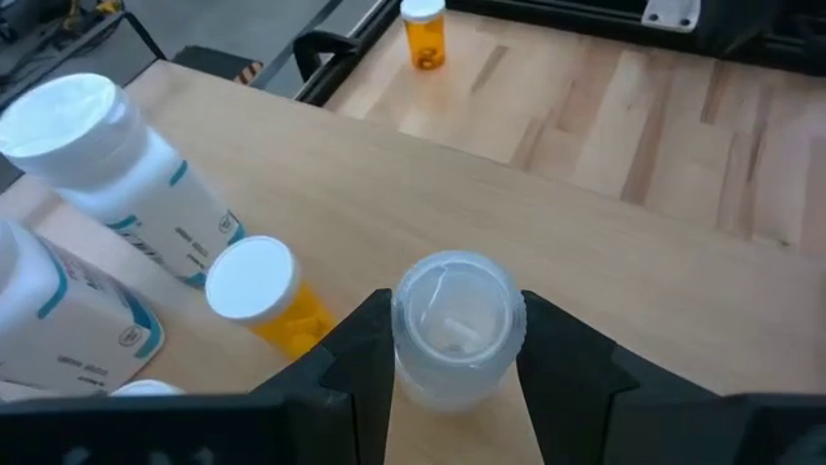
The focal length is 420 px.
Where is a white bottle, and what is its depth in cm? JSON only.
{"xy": [79, 140], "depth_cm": 12.6}
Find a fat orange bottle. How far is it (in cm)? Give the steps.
Location: (262, 296)
Edge pixels: (243, 324), (300, 268)
Size in the image = sqrt((300 - 243)^2 + (324 - 268)^2) = 80 px
True size: about 2.1 cm
Depth = focal length * true size / size in the image = 420 * 2.1 / 80 = 11.0 cm
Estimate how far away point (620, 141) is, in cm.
38.7
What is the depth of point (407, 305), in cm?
9.3
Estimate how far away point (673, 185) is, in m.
0.35
